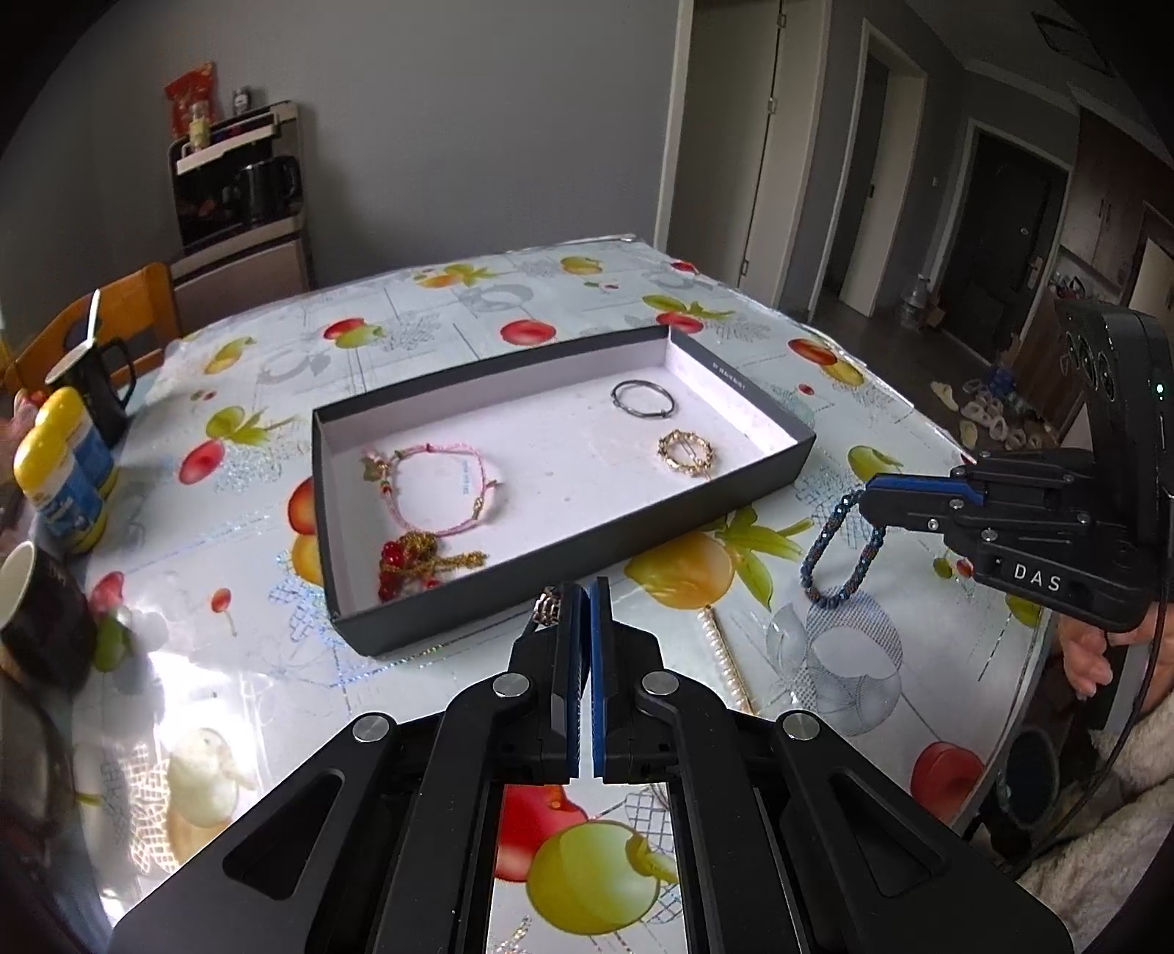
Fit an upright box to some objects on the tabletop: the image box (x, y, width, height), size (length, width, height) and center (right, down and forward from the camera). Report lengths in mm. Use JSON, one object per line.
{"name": "shallow black box", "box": [313, 327, 502, 328], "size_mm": [303, 180, 40], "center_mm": [-18, -21, 277]}

